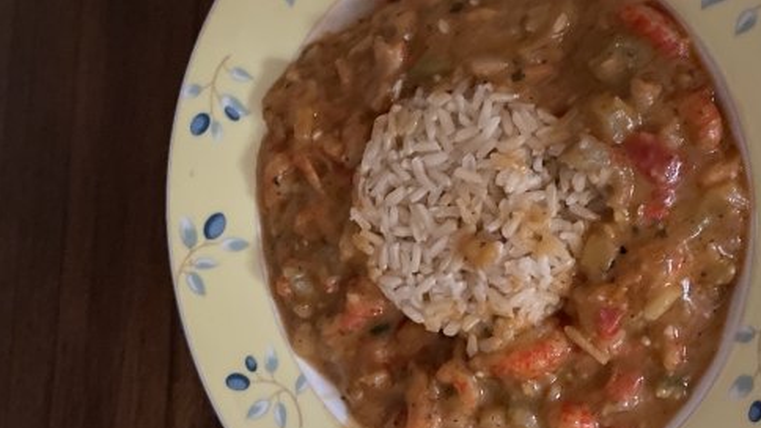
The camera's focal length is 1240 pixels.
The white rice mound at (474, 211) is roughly 7.0 centimeters across.
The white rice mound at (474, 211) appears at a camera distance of 34.6 centimeters.
